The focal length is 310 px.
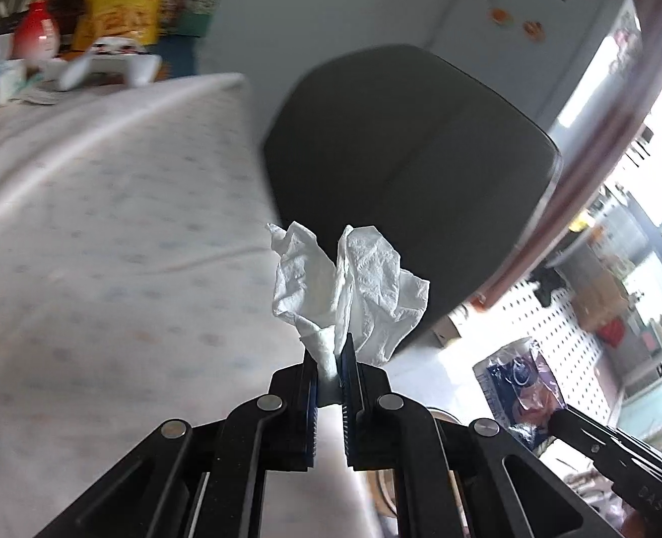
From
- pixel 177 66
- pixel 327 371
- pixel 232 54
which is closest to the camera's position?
pixel 327 371

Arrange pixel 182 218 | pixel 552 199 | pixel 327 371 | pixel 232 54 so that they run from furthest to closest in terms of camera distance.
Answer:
pixel 552 199 > pixel 232 54 > pixel 182 218 > pixel 327 371

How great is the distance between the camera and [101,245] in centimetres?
16.0

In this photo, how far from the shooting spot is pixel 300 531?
0.11 m

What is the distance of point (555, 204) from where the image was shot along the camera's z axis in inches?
37.76

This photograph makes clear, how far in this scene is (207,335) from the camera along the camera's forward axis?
0.519 feet

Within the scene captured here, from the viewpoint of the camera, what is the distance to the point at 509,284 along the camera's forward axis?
1.20m

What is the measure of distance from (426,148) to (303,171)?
0.23 m

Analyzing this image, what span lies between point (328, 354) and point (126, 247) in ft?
0.51

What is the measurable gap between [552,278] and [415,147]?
2.30 m

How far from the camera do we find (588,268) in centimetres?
202.2

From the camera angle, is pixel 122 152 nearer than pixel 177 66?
Yes

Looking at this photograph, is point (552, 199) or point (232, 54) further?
point (552, 199)

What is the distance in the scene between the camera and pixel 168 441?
60 millimetres

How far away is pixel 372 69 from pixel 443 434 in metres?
0.53

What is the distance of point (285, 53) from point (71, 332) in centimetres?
90.2

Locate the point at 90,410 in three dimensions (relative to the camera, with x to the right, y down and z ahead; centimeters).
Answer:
(-11.6, 6.9, 10.5)

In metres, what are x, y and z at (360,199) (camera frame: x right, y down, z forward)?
(0.049, -0.113, 0.499)

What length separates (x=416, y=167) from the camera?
43.2cm

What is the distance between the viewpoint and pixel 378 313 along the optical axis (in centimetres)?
12.8

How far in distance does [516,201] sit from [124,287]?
0.37 meters

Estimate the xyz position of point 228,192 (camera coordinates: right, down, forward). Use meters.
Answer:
(-0.083, -0.062, 0.236)

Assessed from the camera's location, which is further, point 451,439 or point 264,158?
point 264,158
